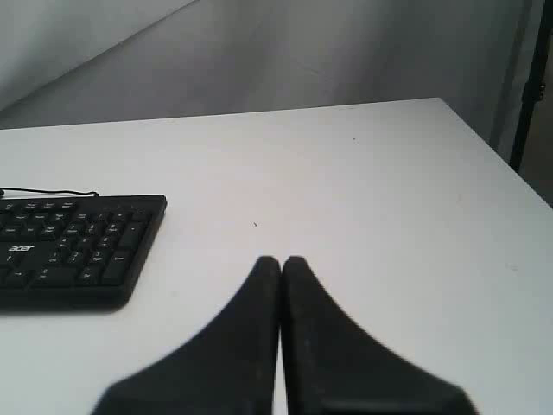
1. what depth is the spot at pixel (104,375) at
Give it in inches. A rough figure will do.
Looks like 12 inches.
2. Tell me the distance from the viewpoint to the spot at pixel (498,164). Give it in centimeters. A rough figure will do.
Approximately 51 centimeters.
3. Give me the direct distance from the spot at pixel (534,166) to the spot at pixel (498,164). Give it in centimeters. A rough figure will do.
Looks like 49 centimeters.
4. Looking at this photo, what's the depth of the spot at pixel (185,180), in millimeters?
I'd estimate 517 millimeters.
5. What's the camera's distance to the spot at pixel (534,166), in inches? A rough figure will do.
Approximately 36 inches.
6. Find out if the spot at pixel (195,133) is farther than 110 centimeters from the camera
No.
